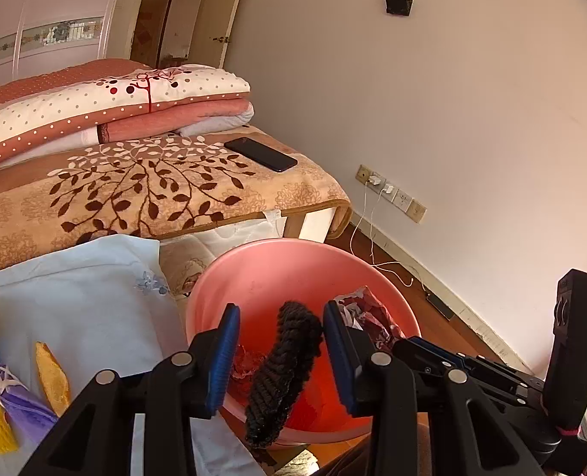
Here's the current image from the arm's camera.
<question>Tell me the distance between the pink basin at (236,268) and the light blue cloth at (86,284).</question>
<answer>Approx. 165 millimetres.</answer>
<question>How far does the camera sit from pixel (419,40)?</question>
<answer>Approx. 892 millimetres.</answer>
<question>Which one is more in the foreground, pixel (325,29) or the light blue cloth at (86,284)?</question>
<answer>The light blue cloth at (86,284).</answer>
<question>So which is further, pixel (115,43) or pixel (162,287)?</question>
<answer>Pixel (115,43).</answer>
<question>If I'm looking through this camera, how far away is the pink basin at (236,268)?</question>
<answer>Approx. 277 millimetres.</answer>
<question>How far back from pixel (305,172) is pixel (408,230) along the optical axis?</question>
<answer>Approx. 701 millimetres.</answer>
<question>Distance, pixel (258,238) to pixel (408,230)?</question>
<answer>Approx. 969 millimetres.</answer>
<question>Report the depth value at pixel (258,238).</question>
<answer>Approx. 499 millimetres.</answer>
